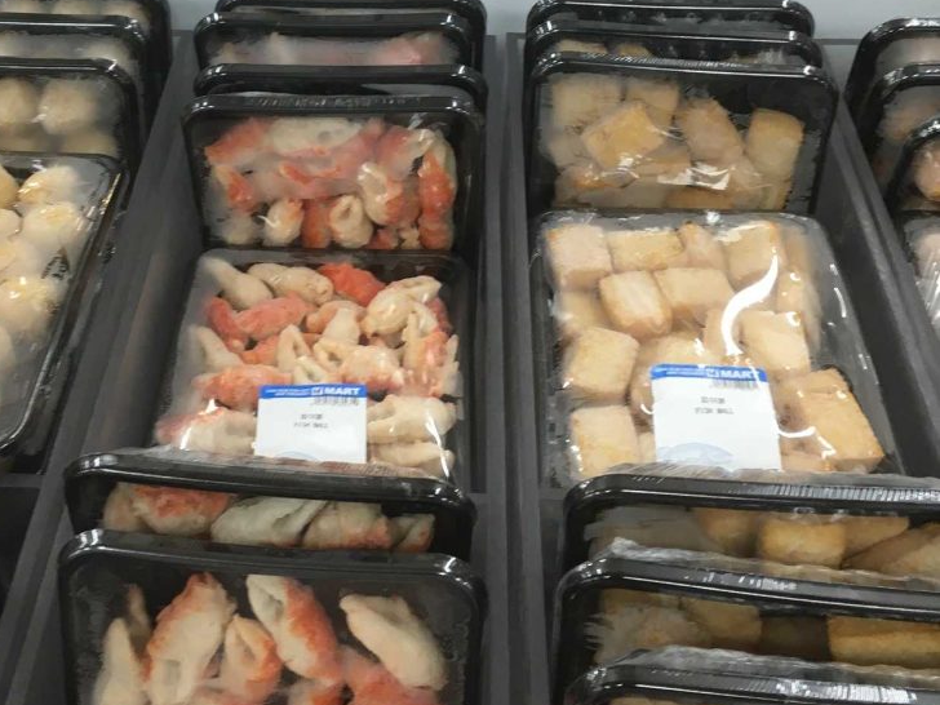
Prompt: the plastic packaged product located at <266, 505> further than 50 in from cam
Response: No.

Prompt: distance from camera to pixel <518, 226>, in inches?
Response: 38.4 in.

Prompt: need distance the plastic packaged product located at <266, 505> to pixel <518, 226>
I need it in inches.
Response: 9.6 in.

